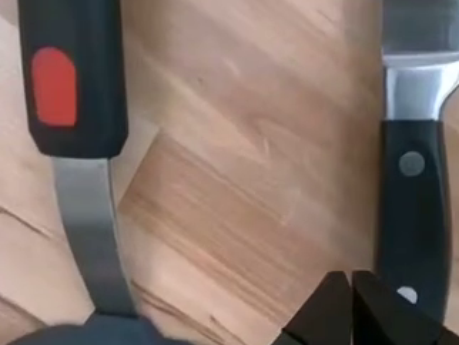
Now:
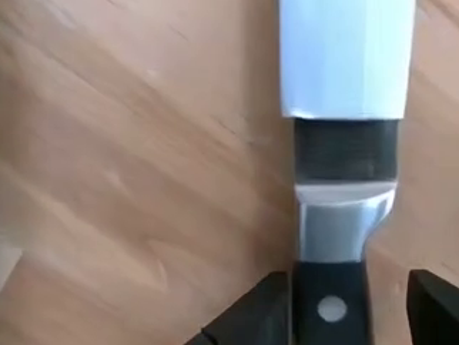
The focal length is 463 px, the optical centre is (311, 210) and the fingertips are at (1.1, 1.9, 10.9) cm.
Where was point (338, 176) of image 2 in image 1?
[420, 47]
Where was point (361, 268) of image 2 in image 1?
[438, 128]
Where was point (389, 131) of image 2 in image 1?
out of view
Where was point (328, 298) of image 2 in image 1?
[409, 154]
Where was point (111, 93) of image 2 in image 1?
out of view
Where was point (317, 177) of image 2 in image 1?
[401, 49]
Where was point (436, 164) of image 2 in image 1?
out of view
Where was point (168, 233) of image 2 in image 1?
[273, 112]
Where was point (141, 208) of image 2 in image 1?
[252, 91]
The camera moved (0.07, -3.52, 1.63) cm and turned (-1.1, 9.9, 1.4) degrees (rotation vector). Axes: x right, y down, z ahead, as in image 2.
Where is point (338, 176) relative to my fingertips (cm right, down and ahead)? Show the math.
In image 1: (420, 47)
Lens distortion: small
With the camera's turn undone = (420, 47) rotated by (1.1, -9.9, -1.4) degrees = (335, 39)
Disparity in y = 39 - 176 = -137 px
Pixels from centre = 39 - 210 = -171 px
Depth = (focal length * move down - pixels from centre * move ahead) / disparity = (463 * (-3.52) - (-171) * 1.63) / (-137) = (-1629.76 - (-278.73)) / (-137) = -1351.03 / (-137) = 9.9 cm
Right of the camera = (x - centre x) * depth / focal length = (338 - 311) * 9.9 / 463 = 0.6 cm
Down from the camera = (y - centre y) * depth / focal length = (176 - 210) * 9.9 / 463 = -0.7 cm
From the fingertips = (right, down, depth) - fingertips = (0.6, -0.7, 9.9) - (1.1, 1.9, 10.9) = (-0.5, -2.6, -1.0) cm
Between the fingers? no
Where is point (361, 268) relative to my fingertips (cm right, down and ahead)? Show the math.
In image 1: (438, 128)
Lens distortion: small
With the camera's turn undone = (438, 128) rotated by (1.1, -9.9, -1.4) degrees = (353, 119)
Disparity in y = 119 - 268 = -149 px
Pixels from centre = 119 - 210 = -91 px
Depth = (focal length * move down - pixels from centre * move ahead) / disparity = (463 * (-3.52) - (-91) * 1.63) / (-149) = (-1629.76 - (-148.33)) / (-149) = -1481.43 / (-149) = 9.9 cm
Right of the camera = (x - centre x) * depth / focal length = (361 - 311) * 9.9 / 463 = 1.1 cm
Down from the camera = (y - centre y) * depth / focal length = (268 - 210) * 9.9 / 463 = 1.2 cm
From the fingertips = (right, down, depth) - fingertips = (1.1, 1.2, 9.9) - (1.1, 1.9, 10.9) = (0.0, -0.7, -1.0) cm
Between the fingers? yes
